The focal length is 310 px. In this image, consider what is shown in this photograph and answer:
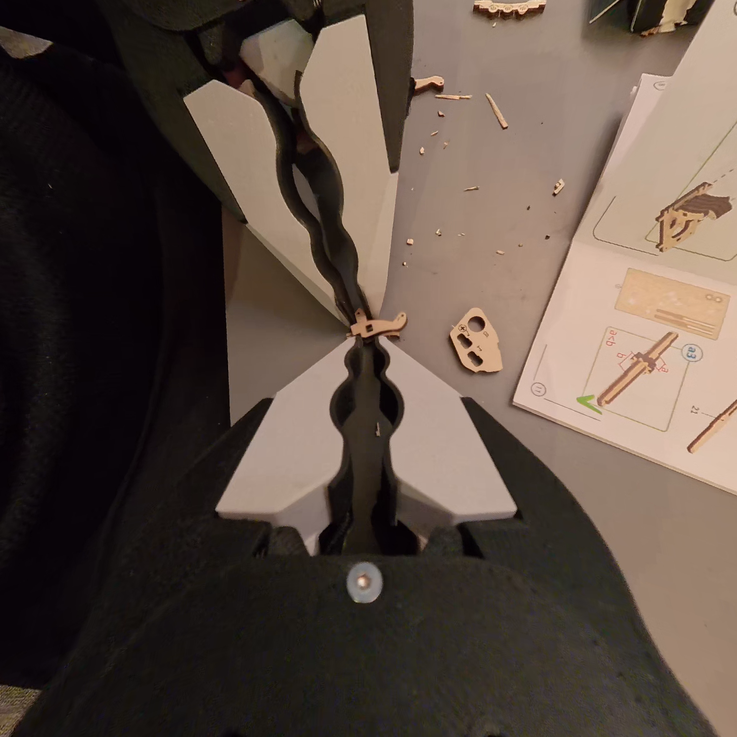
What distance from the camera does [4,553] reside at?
126mm

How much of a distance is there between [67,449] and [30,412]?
0.02 meters

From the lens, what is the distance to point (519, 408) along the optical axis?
141 mm

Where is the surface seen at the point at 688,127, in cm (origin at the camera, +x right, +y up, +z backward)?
(11.8, 8.9, -11.4)

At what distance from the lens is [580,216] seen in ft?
0.51

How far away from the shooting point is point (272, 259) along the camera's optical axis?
0.18 metres

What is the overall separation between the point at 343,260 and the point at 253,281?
0.05 metres

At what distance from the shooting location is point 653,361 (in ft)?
0.44

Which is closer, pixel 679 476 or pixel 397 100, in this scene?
pixel 397 100

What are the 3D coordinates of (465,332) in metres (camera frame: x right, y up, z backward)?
(0.046, 0.017, -0.147)

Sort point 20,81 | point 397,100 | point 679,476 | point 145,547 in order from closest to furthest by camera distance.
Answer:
point 145,547 < point 397,100 < point 679,476 < point 20,81

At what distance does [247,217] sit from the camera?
0.12m

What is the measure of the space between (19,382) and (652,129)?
10.49 inches

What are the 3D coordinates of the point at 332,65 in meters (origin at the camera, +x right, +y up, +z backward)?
(-0.011, 0.095, -0.097)

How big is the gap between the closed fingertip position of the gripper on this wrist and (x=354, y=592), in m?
0.12

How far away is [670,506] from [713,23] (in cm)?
16.9

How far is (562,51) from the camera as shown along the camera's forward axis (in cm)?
17.9

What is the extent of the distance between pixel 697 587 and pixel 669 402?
0.229ft

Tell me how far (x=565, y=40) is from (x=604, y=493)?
0.25m

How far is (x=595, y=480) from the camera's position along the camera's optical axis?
0.13 meters

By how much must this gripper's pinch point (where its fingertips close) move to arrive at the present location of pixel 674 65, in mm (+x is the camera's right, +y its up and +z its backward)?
(164, 149, -14)

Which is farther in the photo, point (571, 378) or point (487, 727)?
point (571, 378)

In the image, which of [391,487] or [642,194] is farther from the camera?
[642,194]

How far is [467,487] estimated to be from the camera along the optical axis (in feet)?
0.23

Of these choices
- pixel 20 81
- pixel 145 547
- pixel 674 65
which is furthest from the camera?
pixel 674 65

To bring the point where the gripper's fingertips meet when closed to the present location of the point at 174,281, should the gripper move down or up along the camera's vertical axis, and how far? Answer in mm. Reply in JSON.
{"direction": "up", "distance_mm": 37}

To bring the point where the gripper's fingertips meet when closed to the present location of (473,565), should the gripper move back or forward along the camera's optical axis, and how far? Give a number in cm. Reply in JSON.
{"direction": "back", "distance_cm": 10.1}
